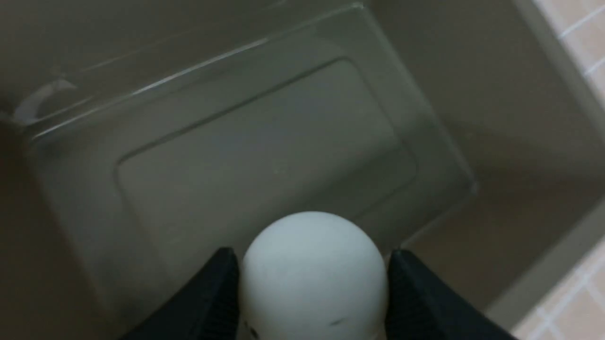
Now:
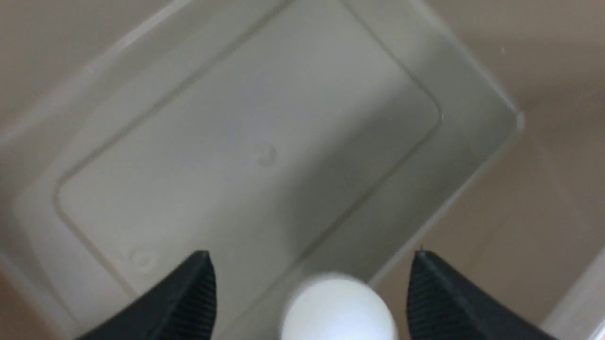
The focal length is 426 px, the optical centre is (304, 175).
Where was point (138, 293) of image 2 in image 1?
[165, 261]
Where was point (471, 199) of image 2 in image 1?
[430, 240]
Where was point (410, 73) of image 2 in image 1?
[400, 137]
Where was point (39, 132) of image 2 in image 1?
[112, 119]
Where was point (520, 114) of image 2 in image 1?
[474, 184]
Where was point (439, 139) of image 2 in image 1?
[413, 190]
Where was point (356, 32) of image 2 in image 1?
[366, 97]
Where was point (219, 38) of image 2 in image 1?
[264, 78]
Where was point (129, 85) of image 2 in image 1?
[189, 99]
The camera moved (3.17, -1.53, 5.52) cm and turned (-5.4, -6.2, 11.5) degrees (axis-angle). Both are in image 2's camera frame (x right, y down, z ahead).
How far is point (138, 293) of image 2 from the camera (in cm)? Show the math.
Same point in image 1: (165, 261)
Lens distortion: small
With the camera's turn undone = (165, 261) rotated by (5.4, 6.2, -11.5) degrees = (231, 239)
Shift in x = 231 - 138 = 93 px
Pixels from centre = 231 - 304 = -73 px
Depth = (focal length * move right - pixels from centre * move ahead) / shift = (426 * 3.17 - (-73) * 5.52) / 93 = (1350.42 - (-402.96)) / 93 = 1753.38 / 93 = 18.9 cm
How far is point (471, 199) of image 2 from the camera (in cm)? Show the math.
Same point in image 1: (430, 240)
Lens distortion: small
With the camera's turn undone = (430, 240) rotated by (5.4, 6.2, -11.5) degrees = (488, 169)
Shift in y = 169 - 199 = -30 px
Pixels from centre = 169 - 175 = -6 px
Depth = (focal length * move down - pixels from centre * move ahead) / shift = (426 * (-1.53) - (-6) * 5.52) / (-30) = (-651.78 - (-33.12)) / (-30) = -618.66 / (-30) = 20.6 cm
